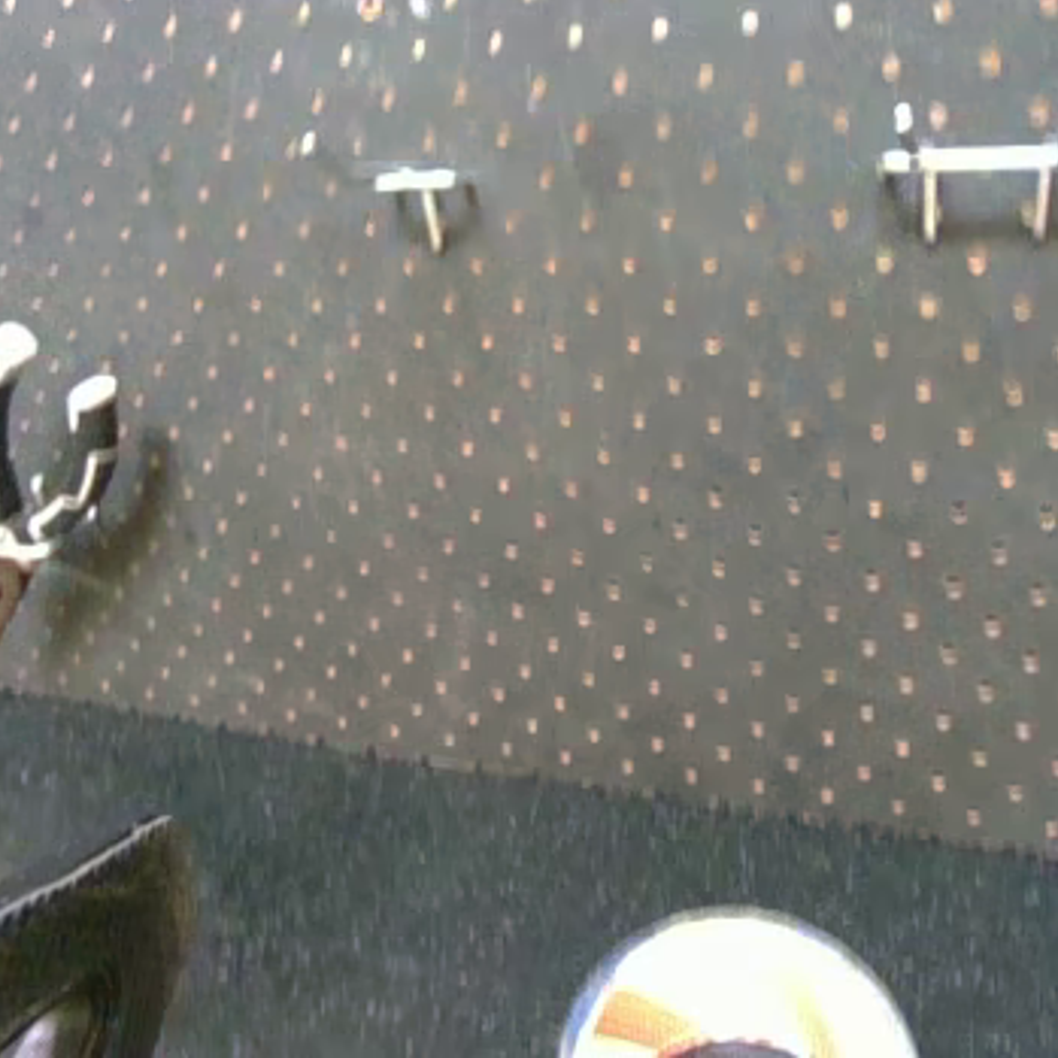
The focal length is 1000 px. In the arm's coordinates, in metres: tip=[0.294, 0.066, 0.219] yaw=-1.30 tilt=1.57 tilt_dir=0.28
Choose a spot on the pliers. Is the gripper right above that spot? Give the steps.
Pliers: at (7, 541)
Going straight down, the gripper lands: below the picture
Error right in the picture ≈ -0.273 m
Error up in the picture ≈ 0.267 m
Picture right, in the arm's axes = (cos(yaw), sin(yaw)) = (cos(-1.30), sin(-1.30)) = (0.267, -0.964)
Picture up, in the arm's axes = (-sin(yaw), cos(yaw)) = (0.964, 0.267)
Move = error right × picture right + error up × picture up = -0.273 × (0.267, -0.964) + 0.267 × (0.964, 0.267) = (0.184, 0.334) m
New position = tip + move = (0.294, 0.066) + (0.184, 0.334) = (0.478, 0.400) m
Distance to move = √(0.184² + 0.334²) = 0.381 m
Lined up (within 0.02 m)? 0.381 ≥ 0.02, so no
